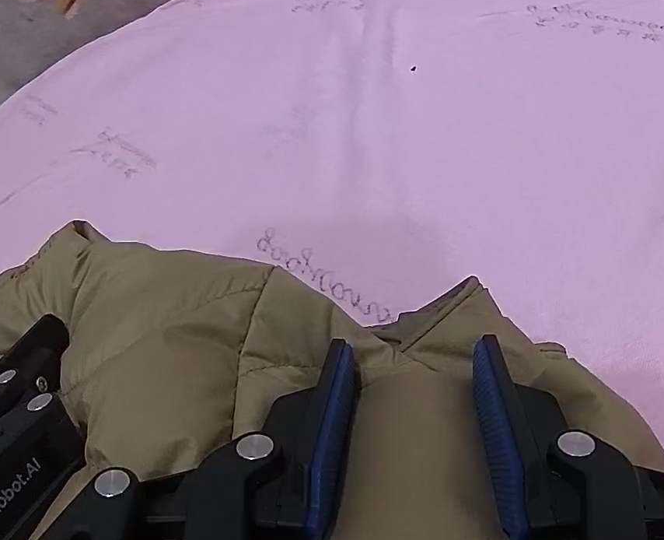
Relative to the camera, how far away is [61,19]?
490 mm

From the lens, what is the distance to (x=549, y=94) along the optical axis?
205mm

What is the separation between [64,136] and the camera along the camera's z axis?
38.5 cm

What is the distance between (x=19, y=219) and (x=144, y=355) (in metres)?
0.32

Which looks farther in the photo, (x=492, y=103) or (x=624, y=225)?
(x=492, y=103)

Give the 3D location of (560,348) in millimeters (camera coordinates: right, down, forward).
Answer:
(67, 24, 131)

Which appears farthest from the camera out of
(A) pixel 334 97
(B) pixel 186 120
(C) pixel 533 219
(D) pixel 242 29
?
(D) pixel 242 29

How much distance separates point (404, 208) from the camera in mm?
191

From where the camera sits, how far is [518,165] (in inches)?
7.26

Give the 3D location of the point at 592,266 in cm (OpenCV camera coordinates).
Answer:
(8.7, 0.0, 14.5)

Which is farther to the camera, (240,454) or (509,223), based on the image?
(509,223)

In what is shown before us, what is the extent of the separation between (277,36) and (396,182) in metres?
0.21

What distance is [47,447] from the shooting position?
0.317 feet

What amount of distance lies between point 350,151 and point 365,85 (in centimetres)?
5.6

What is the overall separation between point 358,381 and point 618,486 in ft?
0.23

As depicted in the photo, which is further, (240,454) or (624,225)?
(624,225)

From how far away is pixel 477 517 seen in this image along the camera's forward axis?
3.20 inches

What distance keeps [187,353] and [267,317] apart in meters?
0.03

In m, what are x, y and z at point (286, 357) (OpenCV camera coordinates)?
(-0.013, 0.024, 0.129)

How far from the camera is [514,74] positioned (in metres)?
0.22

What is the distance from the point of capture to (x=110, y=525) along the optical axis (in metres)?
0.06

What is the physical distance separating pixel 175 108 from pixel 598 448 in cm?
34.4

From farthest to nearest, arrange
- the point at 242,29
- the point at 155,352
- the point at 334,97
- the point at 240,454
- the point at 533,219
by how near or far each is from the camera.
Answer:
the point at 242,29 → the point at 334,97 → the point at 533,219 → the point at 155,352 → the point at 240,454
